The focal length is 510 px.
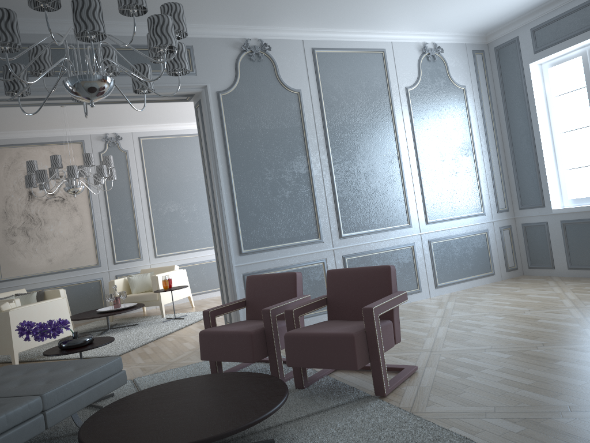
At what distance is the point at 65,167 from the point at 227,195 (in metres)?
3.94

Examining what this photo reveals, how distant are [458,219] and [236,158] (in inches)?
99.3

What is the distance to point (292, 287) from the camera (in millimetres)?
3392

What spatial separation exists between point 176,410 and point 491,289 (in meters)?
3.92

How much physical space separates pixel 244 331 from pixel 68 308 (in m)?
4.45

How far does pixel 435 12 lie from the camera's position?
487 centimetres

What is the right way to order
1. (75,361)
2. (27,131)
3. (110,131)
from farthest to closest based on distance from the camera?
1. (110,131)
2. (27,131)
3. (75,361)

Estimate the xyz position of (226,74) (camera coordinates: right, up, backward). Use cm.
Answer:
(-60, 121, -450)

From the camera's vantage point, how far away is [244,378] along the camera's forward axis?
8.09ft

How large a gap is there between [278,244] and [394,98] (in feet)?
6.49

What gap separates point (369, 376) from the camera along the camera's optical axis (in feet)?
9.79

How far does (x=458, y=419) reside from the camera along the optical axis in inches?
87.6

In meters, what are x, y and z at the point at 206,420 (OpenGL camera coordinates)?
(-0.34, -0.80, -1.98)

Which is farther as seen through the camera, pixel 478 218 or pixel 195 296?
pixel 195 296

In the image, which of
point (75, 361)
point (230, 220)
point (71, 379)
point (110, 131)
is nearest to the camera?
point (71, 379)

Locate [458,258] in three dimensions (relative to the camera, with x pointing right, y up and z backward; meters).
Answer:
(1.74, -0.49, -5.41)

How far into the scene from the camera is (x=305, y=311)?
3.00m

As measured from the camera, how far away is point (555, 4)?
5.01m

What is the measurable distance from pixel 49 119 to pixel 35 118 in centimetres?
19

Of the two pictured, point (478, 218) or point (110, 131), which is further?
point (110, 131)

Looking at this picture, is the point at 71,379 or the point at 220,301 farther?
the point at 220,301

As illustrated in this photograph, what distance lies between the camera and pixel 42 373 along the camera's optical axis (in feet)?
8.74

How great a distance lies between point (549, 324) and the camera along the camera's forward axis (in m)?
3.54
